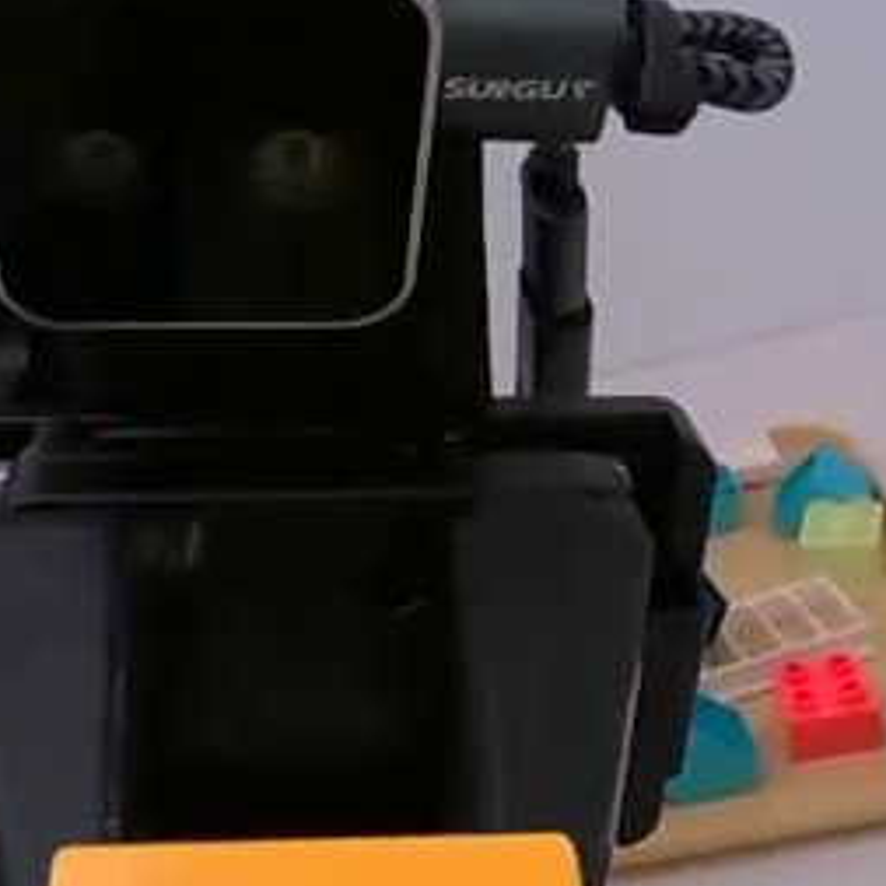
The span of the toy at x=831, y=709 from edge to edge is 1.3 in.
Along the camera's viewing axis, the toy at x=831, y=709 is 19.0 in out.
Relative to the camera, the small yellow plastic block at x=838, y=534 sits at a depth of 22.6 in.
